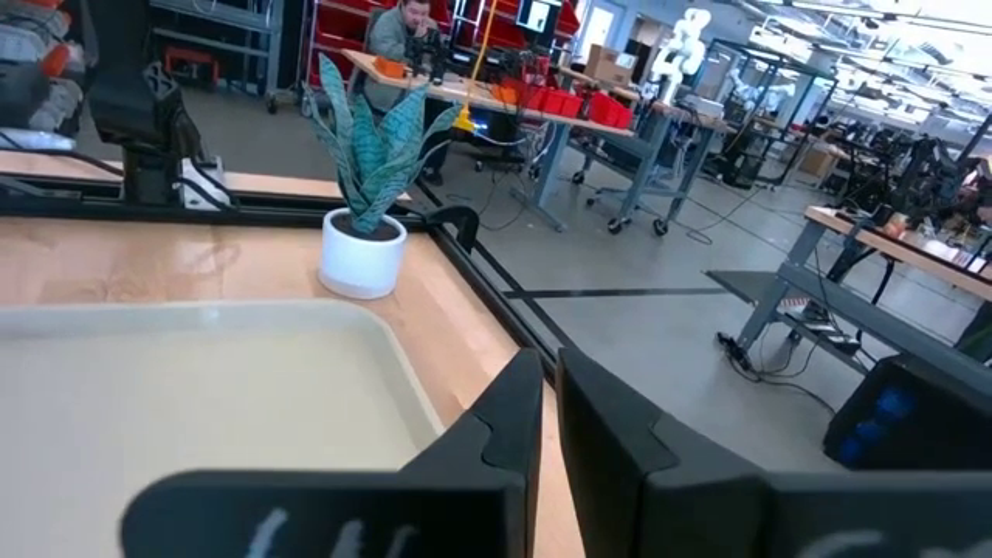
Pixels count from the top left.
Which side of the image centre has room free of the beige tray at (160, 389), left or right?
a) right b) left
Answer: a
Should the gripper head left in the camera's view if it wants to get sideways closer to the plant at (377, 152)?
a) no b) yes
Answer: b
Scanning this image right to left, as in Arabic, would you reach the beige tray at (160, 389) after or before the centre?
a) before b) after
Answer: b
